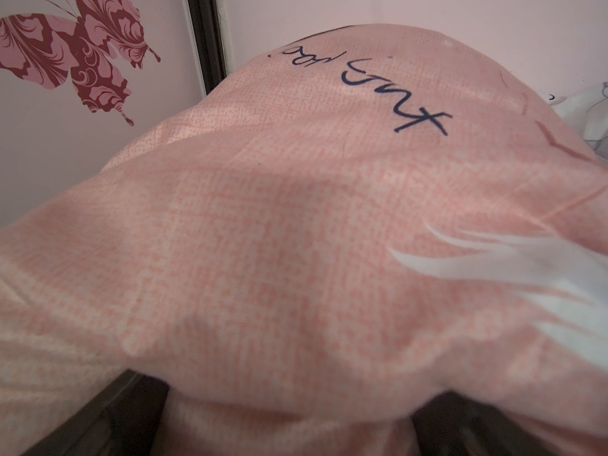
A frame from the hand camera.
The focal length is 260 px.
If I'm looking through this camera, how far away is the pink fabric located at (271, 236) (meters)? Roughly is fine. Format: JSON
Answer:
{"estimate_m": 0.07}
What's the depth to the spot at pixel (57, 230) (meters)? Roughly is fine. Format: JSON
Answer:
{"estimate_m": 0.08}
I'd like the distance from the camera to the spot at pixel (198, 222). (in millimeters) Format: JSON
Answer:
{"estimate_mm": 77}
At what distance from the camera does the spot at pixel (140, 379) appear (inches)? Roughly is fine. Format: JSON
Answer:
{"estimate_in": 3}
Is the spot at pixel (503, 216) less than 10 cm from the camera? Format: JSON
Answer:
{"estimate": true}
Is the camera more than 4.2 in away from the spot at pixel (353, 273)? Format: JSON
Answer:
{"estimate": false}
